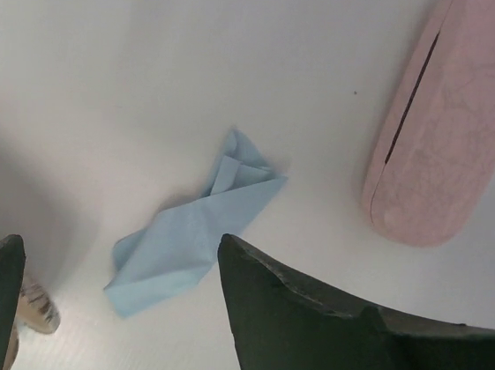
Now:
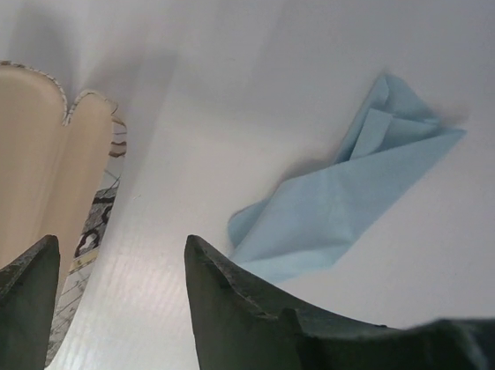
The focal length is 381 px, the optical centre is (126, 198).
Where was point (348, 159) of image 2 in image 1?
[208, 194]
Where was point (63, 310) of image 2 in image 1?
out of view
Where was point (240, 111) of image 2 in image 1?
[124, 150]
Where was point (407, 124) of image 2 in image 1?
[250, 169]
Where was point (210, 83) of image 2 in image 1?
[100, 125]
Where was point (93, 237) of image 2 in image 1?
moved
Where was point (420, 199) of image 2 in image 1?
[262, 230]
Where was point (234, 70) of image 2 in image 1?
[120, 115]
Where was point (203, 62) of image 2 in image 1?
[94, 107]
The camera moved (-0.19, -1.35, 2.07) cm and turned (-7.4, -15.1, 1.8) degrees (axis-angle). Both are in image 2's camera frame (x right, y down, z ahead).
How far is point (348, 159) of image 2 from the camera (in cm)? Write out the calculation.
In image 1: (208, 194)
Lens distortion: small
Corrected for the turn = (208, 194) rotated by (7.4, 15.1, -1.8) degrees = (323, 137)
Parallax in x = 323 - 348 = -25 px
Pixels from centre = 323 - 126 = 197 px
Depth = (focal length · move right - pixels from centre · move ahead) / parallax = (381 · (-0.19) - 197 · 2.07) / (-25) = (-72.39 - 407.79) / (-25) = -480.18 / (-25) = 19.2 cm
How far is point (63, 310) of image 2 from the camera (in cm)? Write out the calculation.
In image 1: out of view, so can't triangulate
Depth ≈ 19.0 cm
